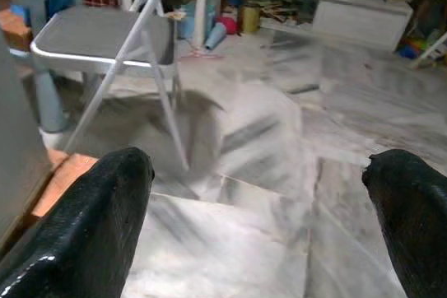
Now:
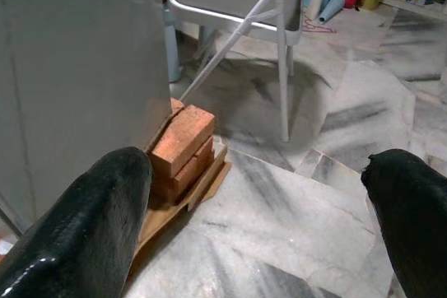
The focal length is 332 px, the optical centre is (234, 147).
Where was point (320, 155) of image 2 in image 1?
[222, 178]
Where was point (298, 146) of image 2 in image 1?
[200, 173]
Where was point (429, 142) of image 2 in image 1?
[318, 146]
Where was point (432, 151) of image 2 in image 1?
[322, 153]
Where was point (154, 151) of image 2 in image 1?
[34, 212]
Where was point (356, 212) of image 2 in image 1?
[263, 226]
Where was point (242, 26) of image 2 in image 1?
[115, 66]
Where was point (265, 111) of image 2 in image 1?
[163, 144]
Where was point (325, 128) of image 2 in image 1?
[224, 150]
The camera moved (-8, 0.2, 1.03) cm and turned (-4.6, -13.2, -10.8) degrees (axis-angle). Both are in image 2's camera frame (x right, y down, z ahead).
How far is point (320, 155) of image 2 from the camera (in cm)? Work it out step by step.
Match in image 1: (222, 178)
Lens distortion: small
Without the rotation = (222, 178) rotated by (4.6, 13.2, 10.8) degrees = (296, 156)
Disparity in x = 296 - 320 = -24 px
Pixels from centre = 296 - 234 = 62 px
Depth = (focal length * move right - pixels from centre * move ahead) / disparity = (332 * (-8) - 62 * 1.03) / (-24) = (-2656 - 63.86) / (-24) = -2719.86 / (-24) = 113.3 cm
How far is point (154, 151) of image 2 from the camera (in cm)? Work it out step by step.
Match in image 1: (34, 212)
Lens distortion: small
Without the rotation = (34, 212) rotated by (4.6, 13.2, 10.8) degrees = (123, 152)
Disparity in x = 123 - 154 = -31 px
Pixels from centre = 123 - 234 = -111 px
Depth = (focal length * move right - pixels from centre * move ahead) / disparity = (332 * (-8) - (-111) * 1.03) / (-31) = (-2656 - (-114.33)) / (-31) = -2541.67 / (-31) = 82.0 cm
